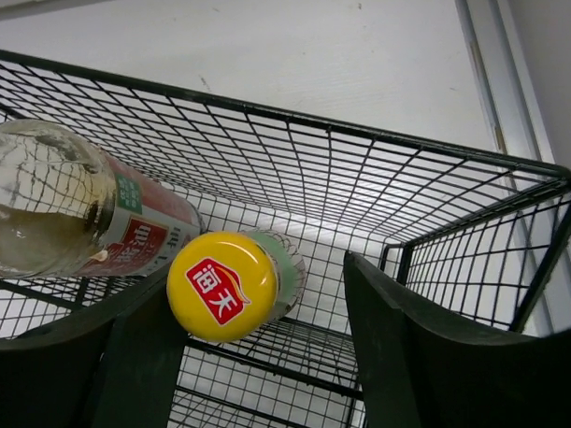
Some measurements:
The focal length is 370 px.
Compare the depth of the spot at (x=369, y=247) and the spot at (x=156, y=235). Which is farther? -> the spot at (x=369, y=247)
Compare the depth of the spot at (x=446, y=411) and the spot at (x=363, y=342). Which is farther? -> the spot at (x=363, y=342)
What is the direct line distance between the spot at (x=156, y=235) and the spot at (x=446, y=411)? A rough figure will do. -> around 17 centimetres
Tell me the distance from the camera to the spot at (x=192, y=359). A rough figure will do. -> around 32 centimetres
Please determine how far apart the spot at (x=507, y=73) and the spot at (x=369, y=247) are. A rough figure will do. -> around 22 centimetres
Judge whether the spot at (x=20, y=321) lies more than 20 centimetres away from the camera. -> yes
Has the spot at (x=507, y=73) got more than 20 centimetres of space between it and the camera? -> yes
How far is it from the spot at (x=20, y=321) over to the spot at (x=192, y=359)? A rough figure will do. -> around 17 centimetres
